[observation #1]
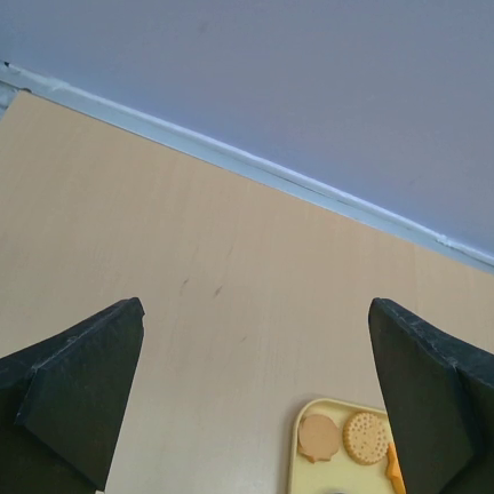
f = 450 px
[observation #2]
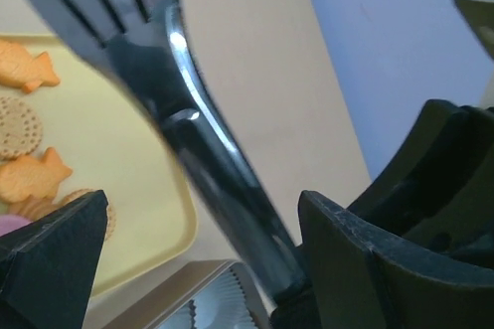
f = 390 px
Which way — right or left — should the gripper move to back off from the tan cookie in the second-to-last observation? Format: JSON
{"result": "left"}
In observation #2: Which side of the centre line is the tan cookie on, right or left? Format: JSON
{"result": "left"}
